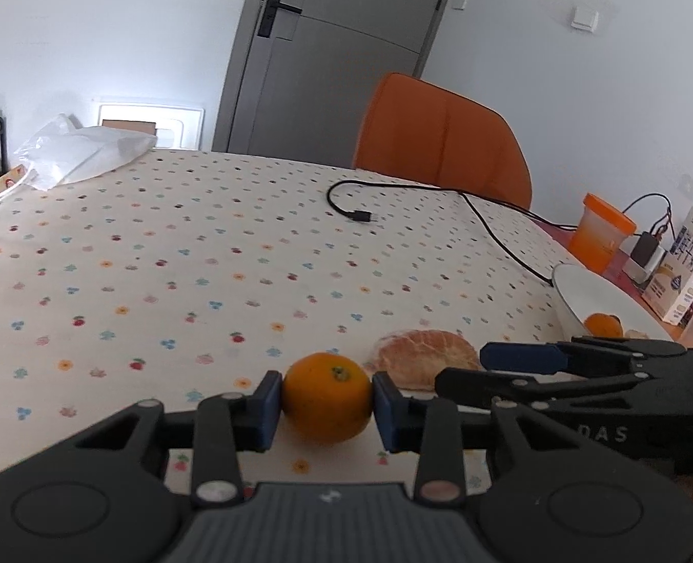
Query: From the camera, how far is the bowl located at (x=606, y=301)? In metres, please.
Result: 0.369 metres
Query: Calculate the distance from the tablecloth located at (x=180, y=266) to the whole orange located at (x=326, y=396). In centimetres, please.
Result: 15.4 centimetres
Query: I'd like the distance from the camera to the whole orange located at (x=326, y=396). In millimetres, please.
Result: 130 millimetres
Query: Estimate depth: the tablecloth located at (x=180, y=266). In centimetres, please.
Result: 23.3 centimetres
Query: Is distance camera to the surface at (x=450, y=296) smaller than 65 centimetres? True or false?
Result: true
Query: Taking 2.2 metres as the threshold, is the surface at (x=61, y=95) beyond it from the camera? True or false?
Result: false
